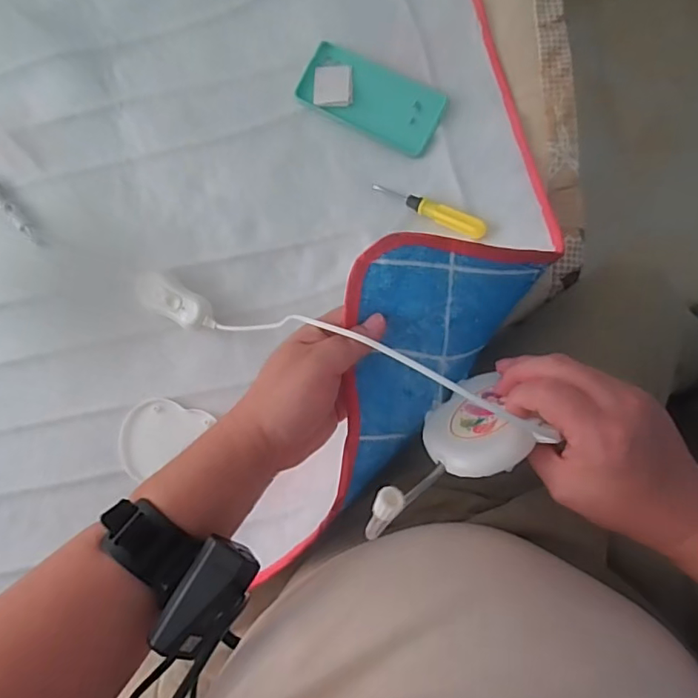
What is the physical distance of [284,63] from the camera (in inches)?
24.02

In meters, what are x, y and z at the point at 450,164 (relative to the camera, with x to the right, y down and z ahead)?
(0.109, -0.198, 0.577)

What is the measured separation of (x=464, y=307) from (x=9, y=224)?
0.531 meters

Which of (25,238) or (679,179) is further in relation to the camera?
(679,179)

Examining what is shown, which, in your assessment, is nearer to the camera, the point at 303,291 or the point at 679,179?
the point at 303,291

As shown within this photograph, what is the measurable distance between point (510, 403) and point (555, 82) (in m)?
0.407

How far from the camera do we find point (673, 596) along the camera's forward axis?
379mm

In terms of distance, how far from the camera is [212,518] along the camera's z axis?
351mm

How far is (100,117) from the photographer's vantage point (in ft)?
2.061

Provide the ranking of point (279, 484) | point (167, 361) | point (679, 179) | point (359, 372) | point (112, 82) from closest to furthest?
point (359, 372) → point (279, 484) → point (167, 361) → point (112, 82) → point (679, 179)

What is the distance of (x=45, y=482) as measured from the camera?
549 millimetres

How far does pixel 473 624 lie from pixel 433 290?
0.698 ft

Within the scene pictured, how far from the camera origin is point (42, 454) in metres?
0.559

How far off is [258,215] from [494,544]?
0.423 m

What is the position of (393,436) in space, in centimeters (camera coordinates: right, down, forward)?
(3.4, 6.6, 40.7)

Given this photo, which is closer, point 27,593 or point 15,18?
point 27,593

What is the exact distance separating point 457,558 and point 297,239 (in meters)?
0.386

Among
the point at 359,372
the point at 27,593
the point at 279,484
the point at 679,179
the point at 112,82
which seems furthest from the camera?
the point at 679,179

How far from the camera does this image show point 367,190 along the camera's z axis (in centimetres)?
59.1

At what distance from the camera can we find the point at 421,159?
586 millimetres

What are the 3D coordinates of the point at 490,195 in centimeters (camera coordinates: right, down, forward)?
(14.7, -15.9, 55.7)

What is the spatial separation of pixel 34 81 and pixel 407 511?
2.136 feet

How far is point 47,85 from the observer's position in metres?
0.635
